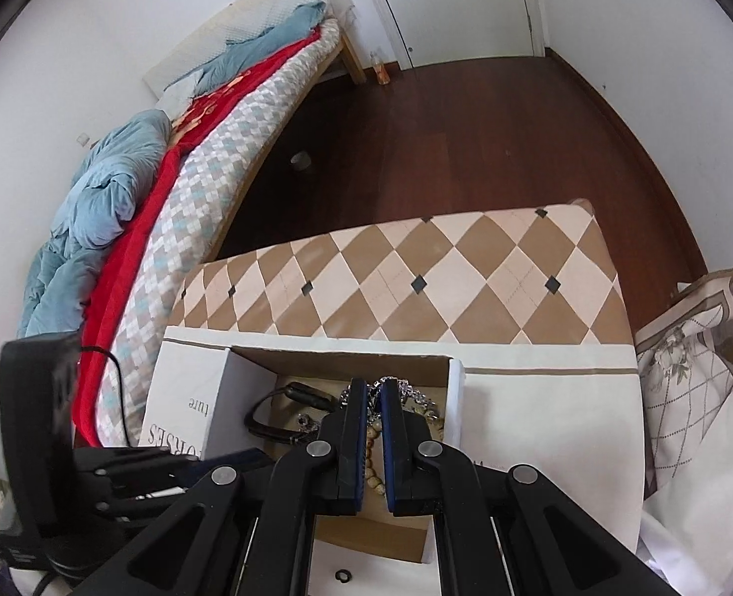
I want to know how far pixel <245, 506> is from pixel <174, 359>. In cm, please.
They're about 39.0 cm apart.

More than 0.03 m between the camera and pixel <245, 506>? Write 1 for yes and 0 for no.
1

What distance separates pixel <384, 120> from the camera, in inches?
50.6 in, roughly.

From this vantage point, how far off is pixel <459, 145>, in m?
Pixel <459, 145> sits about 1.020 m away.

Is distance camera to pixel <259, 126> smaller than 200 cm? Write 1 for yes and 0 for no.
1

